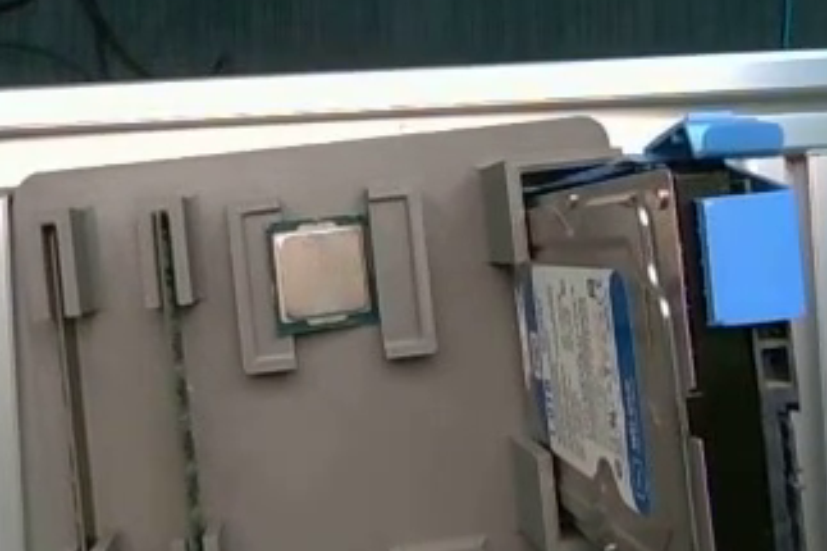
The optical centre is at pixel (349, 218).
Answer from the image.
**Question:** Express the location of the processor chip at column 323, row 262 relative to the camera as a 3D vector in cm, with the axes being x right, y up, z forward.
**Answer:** [-0.8, -1.5, 34.3]

